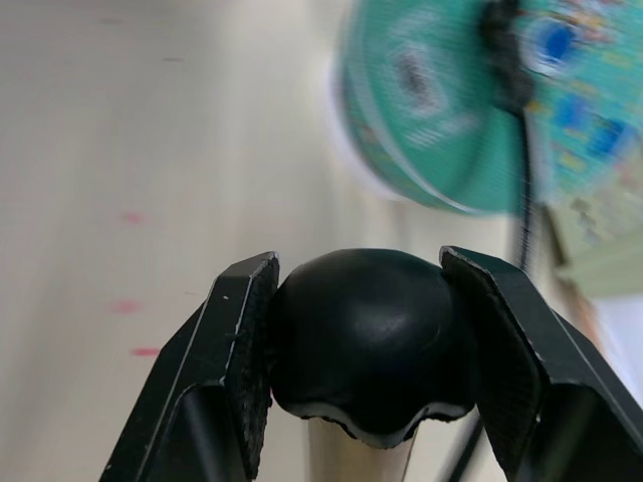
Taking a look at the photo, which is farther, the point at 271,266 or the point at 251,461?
the point at 271,266

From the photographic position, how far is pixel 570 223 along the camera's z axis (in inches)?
13.39

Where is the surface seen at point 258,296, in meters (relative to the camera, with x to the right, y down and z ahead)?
(-0.012, 0.012, 0.078)

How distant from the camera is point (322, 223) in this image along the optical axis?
0.239 meters

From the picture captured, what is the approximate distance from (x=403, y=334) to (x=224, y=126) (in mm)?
169

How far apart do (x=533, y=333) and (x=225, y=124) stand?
18.3cm

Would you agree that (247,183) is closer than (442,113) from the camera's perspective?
No

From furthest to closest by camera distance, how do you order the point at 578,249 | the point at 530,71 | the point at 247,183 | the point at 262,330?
the point at 578,249, the point at 247,183, the point at 530,71, the point at 262,330

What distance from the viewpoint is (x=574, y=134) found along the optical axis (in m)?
0.147

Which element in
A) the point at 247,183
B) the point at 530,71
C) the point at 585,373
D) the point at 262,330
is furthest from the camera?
the point at 247,183

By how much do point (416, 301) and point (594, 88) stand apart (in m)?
0.129

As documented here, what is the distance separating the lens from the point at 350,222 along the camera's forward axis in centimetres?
25.4

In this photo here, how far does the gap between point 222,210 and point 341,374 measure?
0.462ft

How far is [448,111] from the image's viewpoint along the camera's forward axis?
0.140 metres

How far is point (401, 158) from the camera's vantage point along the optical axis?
0.471ft

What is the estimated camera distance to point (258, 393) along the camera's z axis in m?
0.074

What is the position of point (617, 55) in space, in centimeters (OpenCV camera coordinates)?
(11.0, -6.7, 14.3)

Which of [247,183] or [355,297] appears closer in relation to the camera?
[355,297]

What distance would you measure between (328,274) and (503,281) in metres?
0.033

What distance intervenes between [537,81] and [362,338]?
0.394 ft

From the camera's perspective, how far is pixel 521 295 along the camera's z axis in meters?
0.068

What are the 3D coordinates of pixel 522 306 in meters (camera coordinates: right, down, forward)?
(0.034, 0.012, 0.066)

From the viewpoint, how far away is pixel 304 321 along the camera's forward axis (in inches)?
2.89
